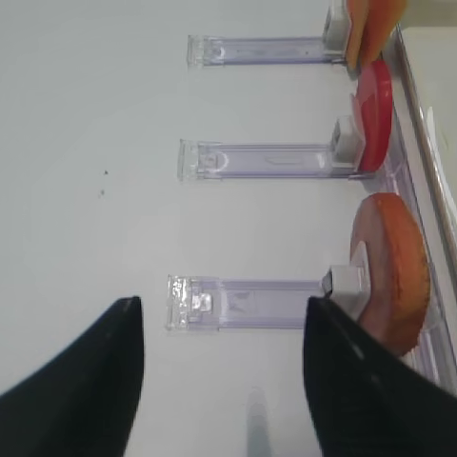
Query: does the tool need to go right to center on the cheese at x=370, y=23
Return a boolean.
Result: True
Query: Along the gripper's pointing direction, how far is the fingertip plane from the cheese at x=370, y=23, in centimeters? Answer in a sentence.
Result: Looking down the gripper's axis, the fingertips are behind the cheese at x=370, y=23 by 32.1 centimeters.
